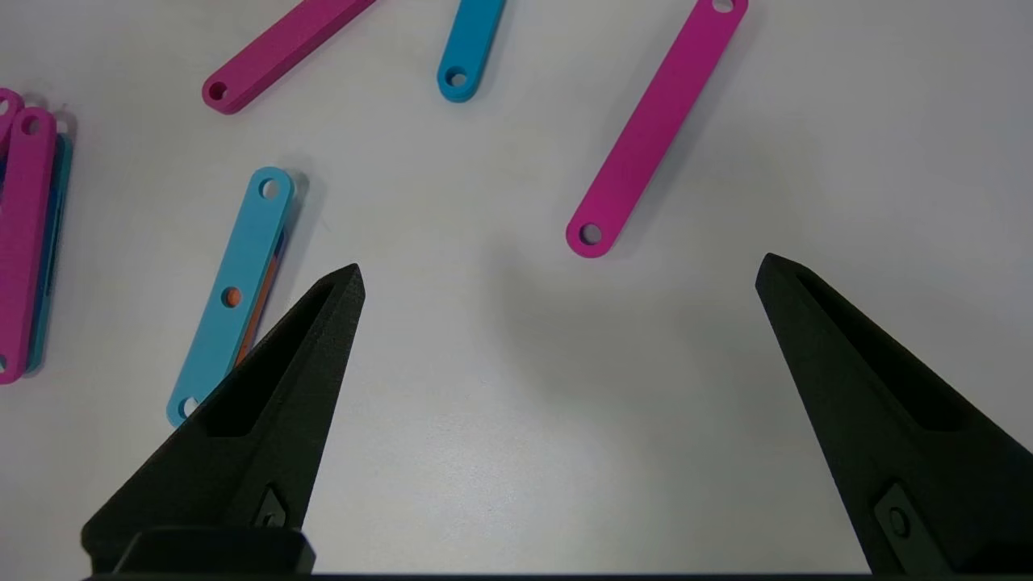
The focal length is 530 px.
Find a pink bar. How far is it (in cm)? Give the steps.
Location: (658, 122)
Edges: (635, 111), (676, 135)
Apparent size = sqrt((676 - 635)^2 + (135 - 111)^2) = 48 px
Physical size ≈ 2.0 cm
Depth = focal length * physical size / apparent size = 530 * 2.0 / 48 = 22.1 cm
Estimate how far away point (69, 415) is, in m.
0.240
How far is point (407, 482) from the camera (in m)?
0.220
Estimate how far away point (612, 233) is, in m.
0.211
